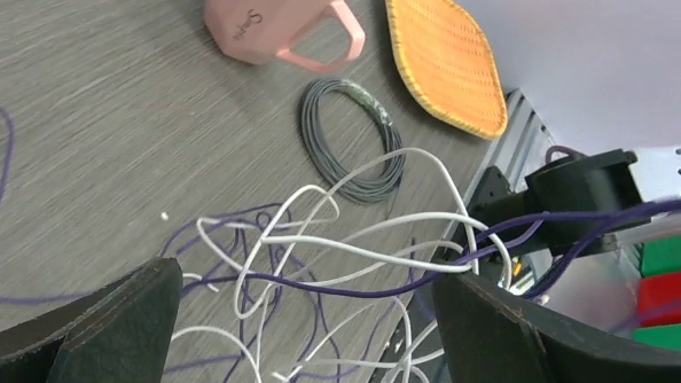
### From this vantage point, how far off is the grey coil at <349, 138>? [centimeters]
~41.4 centimetres

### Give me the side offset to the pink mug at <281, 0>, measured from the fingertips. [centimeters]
Left: 1.7 centimetres

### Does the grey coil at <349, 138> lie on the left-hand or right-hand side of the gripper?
Right

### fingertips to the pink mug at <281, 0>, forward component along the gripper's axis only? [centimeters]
~21.0 centimetres

